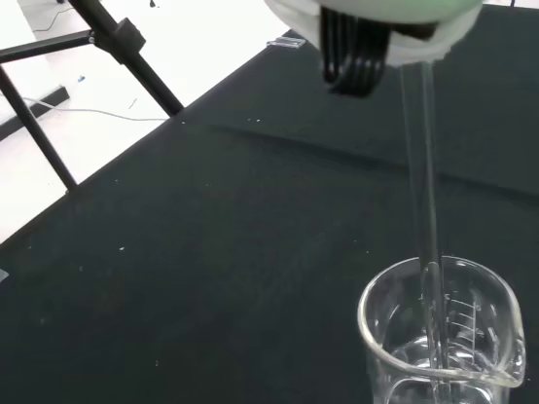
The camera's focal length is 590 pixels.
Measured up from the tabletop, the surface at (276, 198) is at 0.0cm.
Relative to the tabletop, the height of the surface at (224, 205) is 0.0cm.
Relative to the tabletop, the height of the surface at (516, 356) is 9.5cm.
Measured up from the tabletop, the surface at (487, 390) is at 6.9cm.
